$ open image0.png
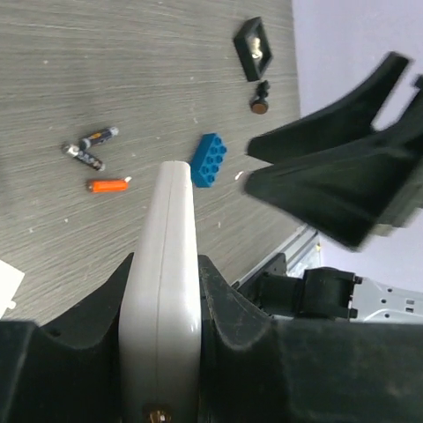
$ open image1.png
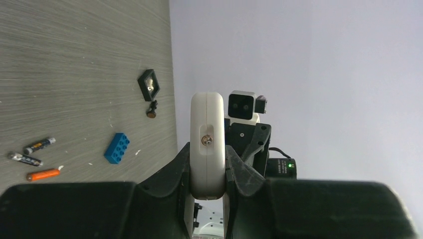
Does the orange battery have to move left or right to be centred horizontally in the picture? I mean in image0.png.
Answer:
right
